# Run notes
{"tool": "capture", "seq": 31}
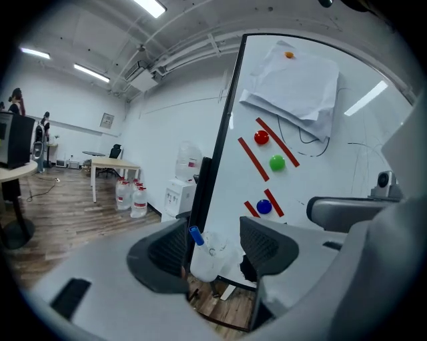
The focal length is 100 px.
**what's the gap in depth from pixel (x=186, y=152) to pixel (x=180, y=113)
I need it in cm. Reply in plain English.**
Estimated 40.3 centimetres.

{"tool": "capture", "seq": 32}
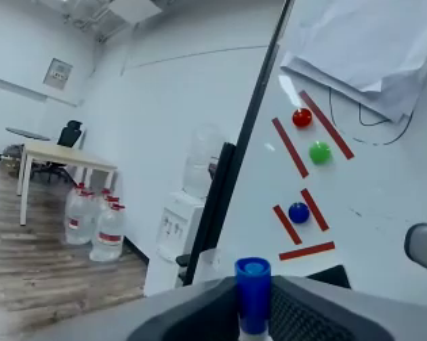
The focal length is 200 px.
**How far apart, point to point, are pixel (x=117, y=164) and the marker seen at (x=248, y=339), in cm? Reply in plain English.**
269.6 centimetres or so.

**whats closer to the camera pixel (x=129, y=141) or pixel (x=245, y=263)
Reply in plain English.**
Pixel (x=245, y=263) is in front.

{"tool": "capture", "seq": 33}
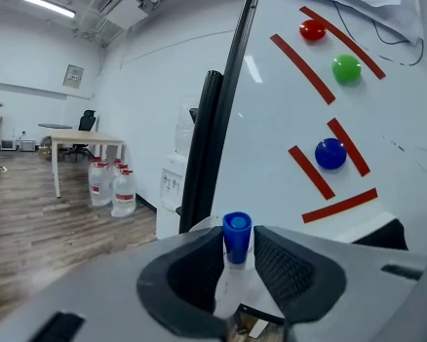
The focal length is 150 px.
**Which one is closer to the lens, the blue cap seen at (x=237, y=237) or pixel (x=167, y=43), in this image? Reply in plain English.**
I'd say the blue cap seen at (x=237, y=237).

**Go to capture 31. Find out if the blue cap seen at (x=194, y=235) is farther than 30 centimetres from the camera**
No.

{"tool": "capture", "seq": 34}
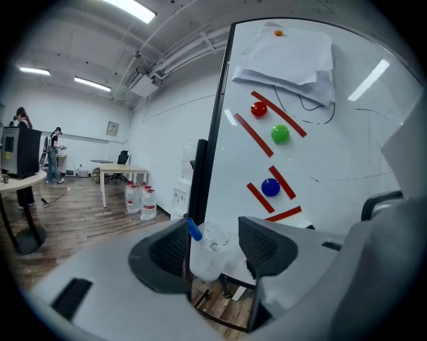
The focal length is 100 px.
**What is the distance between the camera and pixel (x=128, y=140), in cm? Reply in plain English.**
I'd estimate 314.2 centimetres.

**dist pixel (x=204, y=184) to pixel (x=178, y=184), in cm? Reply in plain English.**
My estimate is 107.6 centimetres.

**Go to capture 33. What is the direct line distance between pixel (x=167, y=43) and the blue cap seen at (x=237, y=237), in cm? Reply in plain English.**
About 237.1 centimetres apart.

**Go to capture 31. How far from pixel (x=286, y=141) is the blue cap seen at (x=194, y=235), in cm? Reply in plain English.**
My estimate is 25.2 centimetres.

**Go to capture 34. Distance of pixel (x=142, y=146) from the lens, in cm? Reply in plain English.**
It's 237.6 centimetres away.

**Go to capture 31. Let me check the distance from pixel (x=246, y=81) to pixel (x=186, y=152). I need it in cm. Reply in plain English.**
That's roughly 108.7 centimetres.

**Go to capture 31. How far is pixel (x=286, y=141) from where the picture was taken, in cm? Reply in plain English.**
Estimated at 17.3 centimetres.

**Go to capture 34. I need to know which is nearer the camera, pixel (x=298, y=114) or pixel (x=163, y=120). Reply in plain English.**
Pixel (x=298, y=114) is nearer.

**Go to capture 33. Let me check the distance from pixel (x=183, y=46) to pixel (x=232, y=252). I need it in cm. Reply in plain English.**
Close to 204.1 centimetres.

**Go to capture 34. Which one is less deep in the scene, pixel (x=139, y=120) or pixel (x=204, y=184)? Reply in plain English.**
Pixel (x=204, y=184) is nearer the lens.

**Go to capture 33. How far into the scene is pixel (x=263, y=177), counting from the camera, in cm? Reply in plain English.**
About 14.9 centimetres.

